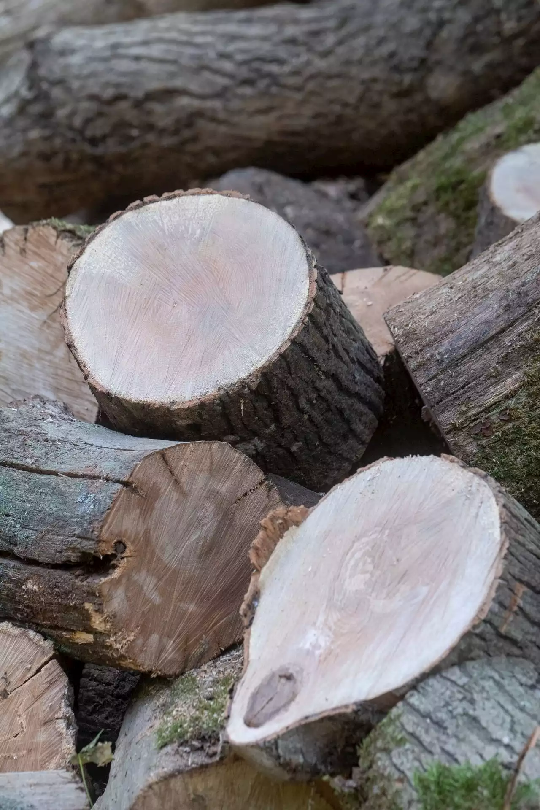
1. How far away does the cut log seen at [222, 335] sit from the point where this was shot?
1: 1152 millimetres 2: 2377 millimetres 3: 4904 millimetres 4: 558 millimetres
1
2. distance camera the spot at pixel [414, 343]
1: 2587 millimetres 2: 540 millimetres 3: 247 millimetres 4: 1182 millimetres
4
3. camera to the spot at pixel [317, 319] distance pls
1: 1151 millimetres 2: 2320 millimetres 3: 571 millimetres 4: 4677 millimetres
1
